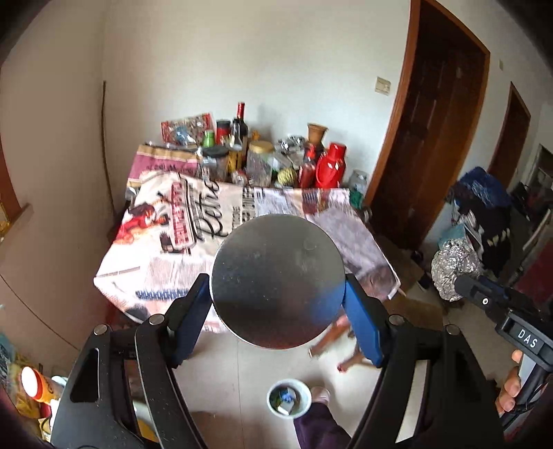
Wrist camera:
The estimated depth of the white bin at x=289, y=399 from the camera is 674 millimeters.
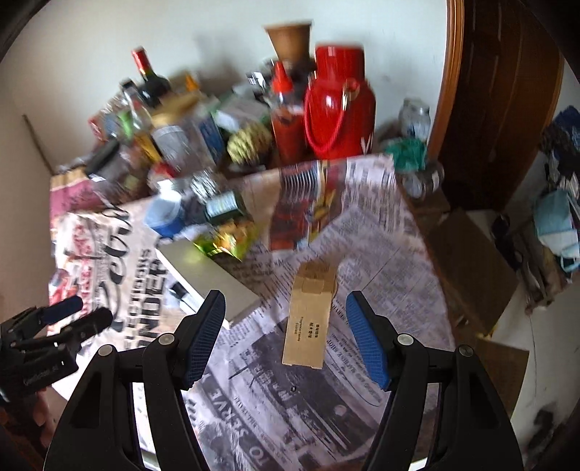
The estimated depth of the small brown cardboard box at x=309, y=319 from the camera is 198 millimeters.
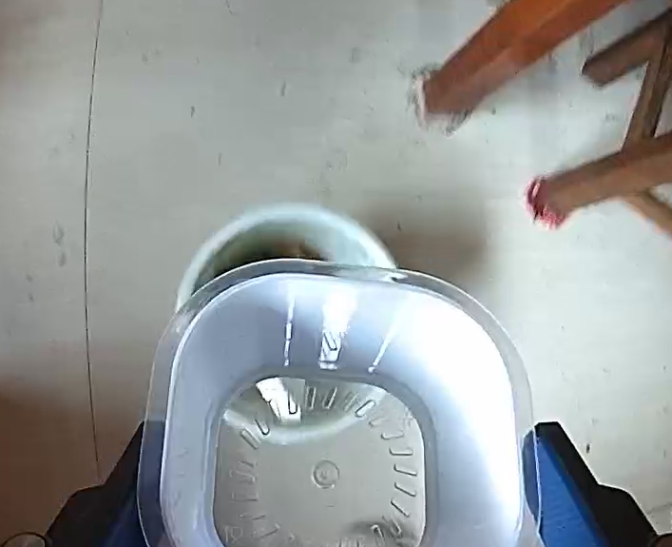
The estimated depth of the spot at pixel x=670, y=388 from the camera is 713 millimeters.
